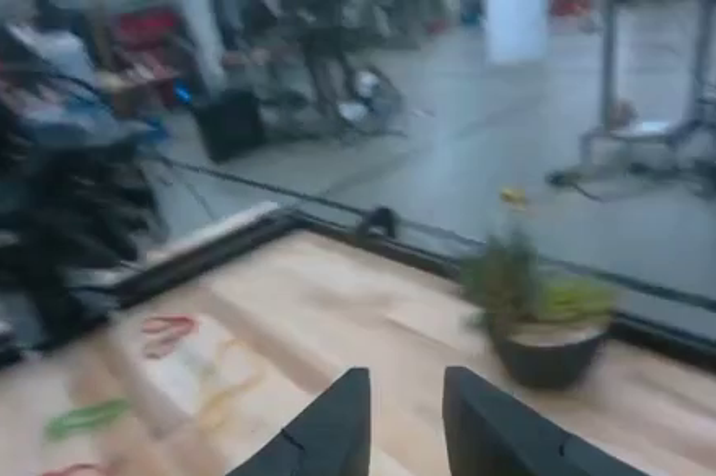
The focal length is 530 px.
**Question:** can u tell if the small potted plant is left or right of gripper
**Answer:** Right

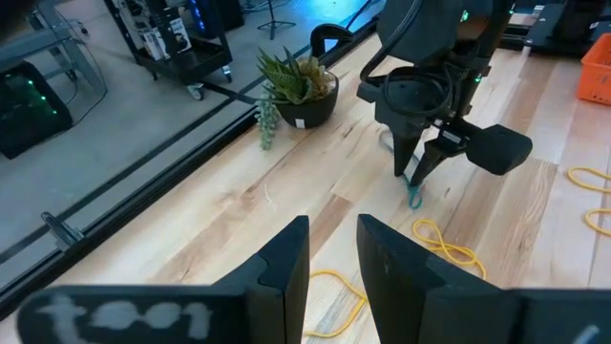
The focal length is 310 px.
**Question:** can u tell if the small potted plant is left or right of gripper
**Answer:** Left

